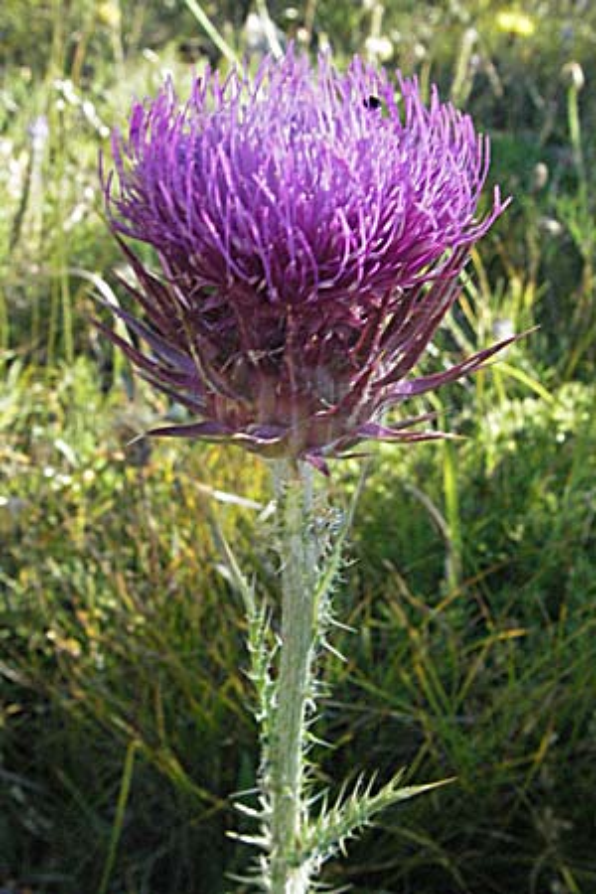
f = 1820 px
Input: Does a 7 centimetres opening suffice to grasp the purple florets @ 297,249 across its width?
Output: yes
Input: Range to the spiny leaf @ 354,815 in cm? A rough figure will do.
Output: About 26 centimetres.
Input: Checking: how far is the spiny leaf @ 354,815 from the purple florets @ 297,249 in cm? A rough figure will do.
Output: It's about 8 centimetres.
